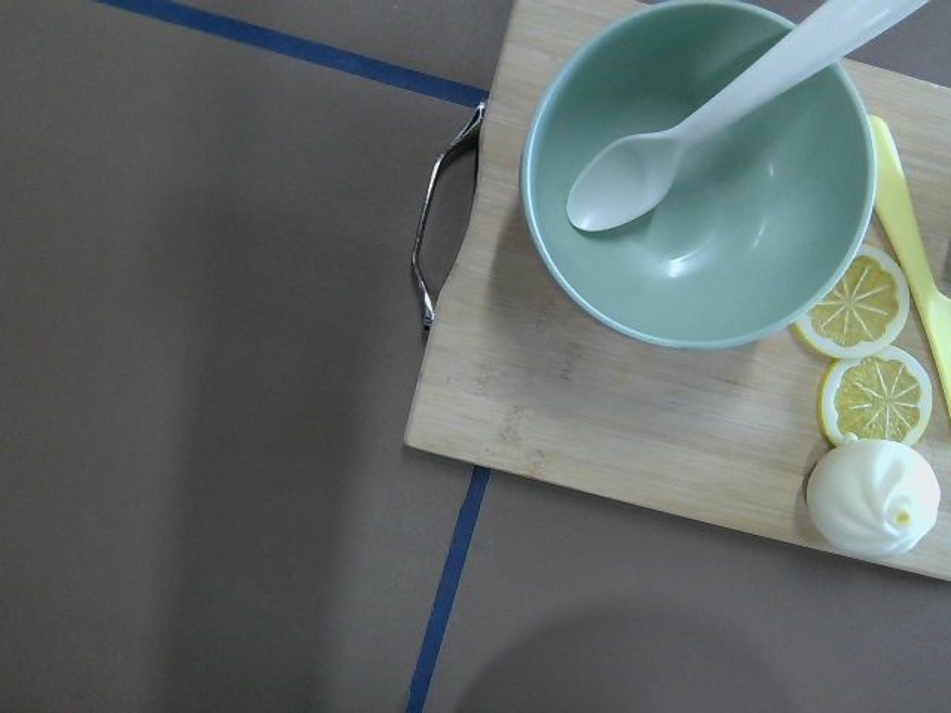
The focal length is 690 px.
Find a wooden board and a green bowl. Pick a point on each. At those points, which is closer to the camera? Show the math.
Wooden board: at (529, 389), depth ≈ 34.5 cm
Green bowl: at (758, 229), depth ≈ 30.8 cm
Compare the depths: 30.8 < 34.5
Answer: green bowl
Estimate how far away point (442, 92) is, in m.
0.344
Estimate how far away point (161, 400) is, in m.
0.352
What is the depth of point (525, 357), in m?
0.343
